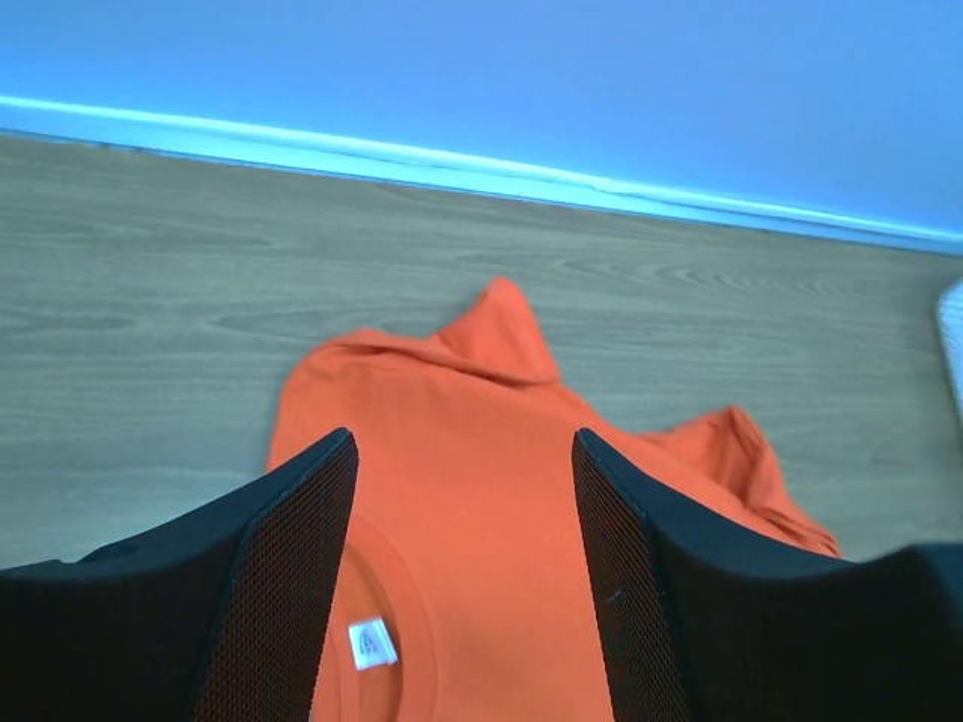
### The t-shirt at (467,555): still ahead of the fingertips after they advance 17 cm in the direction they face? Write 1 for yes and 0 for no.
0

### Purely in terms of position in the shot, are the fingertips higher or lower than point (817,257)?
lower

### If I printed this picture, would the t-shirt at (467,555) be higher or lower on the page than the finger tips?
lower

